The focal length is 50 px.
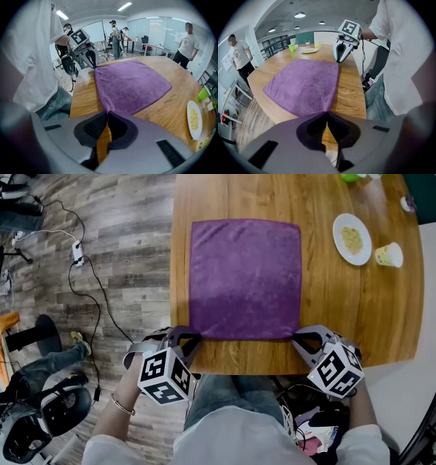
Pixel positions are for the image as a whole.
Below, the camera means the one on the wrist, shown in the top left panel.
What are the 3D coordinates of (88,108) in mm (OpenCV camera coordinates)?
(-58, 68, 140)

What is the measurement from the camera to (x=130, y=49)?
3193 mm

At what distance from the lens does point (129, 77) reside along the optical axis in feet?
0.65

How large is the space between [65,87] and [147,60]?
2169mm

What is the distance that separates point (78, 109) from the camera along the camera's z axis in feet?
0.46

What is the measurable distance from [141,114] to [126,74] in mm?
161

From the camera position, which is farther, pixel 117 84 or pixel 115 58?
pixel 115 58

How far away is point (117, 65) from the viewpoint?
11.27 inches

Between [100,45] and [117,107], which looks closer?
[117,107]

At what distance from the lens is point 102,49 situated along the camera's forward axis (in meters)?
3.11

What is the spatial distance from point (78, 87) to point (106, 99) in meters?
0.14

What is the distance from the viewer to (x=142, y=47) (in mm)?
2165

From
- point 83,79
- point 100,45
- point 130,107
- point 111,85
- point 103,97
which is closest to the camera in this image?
point 130,107

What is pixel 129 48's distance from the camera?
11.071 ft

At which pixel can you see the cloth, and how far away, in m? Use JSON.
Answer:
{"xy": [131, 83], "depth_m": 0.178}

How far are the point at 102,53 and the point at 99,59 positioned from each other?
1105 millimetres

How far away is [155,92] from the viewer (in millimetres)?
136

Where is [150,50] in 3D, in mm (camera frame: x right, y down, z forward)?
(2381, -1986, 2061)
